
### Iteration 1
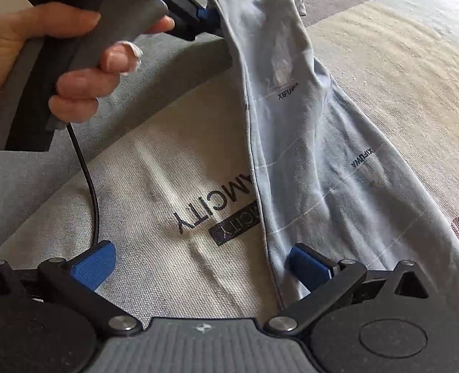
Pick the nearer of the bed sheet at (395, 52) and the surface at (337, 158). the surface at (337, 158)

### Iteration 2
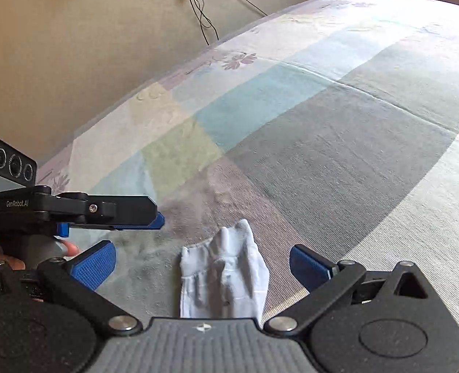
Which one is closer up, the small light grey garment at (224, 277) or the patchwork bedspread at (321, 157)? the small light grey garment
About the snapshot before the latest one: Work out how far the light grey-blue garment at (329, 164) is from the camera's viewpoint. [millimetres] 169 mm
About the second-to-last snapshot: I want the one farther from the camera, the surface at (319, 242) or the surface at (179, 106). the surface at (179, 106)
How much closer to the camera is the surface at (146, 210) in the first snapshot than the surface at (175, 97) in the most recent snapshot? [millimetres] 459 mm
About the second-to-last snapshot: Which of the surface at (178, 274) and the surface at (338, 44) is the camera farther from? the surface at (338, 44)
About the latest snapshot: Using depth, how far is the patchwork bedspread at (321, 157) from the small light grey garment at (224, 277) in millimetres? 188 mm
